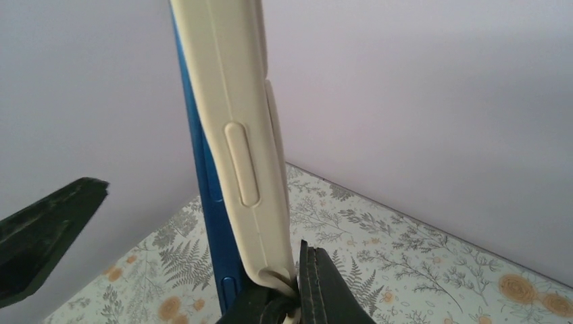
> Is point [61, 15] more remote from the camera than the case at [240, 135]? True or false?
true
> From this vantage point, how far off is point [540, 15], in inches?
~9.0 in
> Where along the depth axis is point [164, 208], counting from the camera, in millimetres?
~724 mm
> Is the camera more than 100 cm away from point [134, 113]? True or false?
false
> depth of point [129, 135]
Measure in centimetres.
~61.7 cm
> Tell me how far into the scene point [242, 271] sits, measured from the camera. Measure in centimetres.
~7.0 cm
